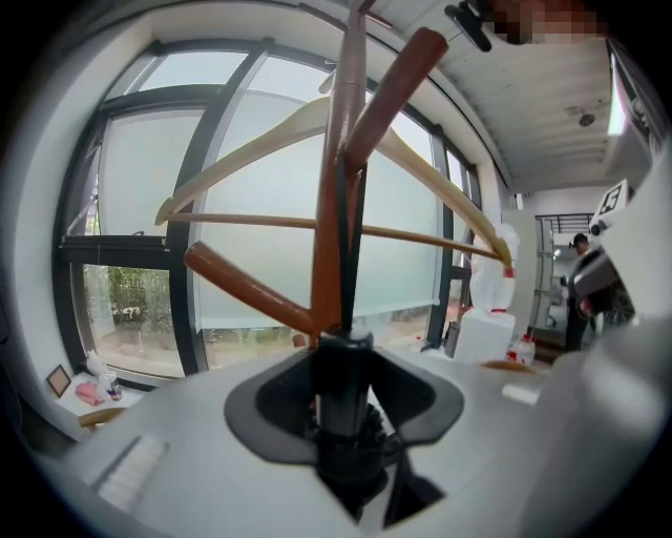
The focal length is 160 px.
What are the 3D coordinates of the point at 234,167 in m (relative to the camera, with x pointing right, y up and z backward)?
(-0.106, 0.104, -0.129)

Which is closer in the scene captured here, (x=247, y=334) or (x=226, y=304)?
(x=226, y=304)

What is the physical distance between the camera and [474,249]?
0.147m

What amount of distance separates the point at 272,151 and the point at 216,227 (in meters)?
0.656

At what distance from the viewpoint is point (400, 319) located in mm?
1161

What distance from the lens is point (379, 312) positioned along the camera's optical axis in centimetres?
99.5

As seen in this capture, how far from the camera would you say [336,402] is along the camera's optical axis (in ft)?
0.292

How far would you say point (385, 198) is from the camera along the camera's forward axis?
3.136ft

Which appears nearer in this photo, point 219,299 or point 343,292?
point 343,292

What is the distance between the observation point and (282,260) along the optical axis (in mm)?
724

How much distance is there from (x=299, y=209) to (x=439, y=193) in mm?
701

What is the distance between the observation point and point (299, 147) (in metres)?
0.704

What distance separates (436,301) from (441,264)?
0.317 m

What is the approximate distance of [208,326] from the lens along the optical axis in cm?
57.6

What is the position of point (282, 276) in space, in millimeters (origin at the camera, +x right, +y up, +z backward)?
(-264, -39, -730)

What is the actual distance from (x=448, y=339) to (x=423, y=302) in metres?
0.410

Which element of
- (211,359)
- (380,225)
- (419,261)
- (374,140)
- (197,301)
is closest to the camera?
(374,140)

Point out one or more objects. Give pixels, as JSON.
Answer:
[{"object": "coat stand", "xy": [328, 211]}]
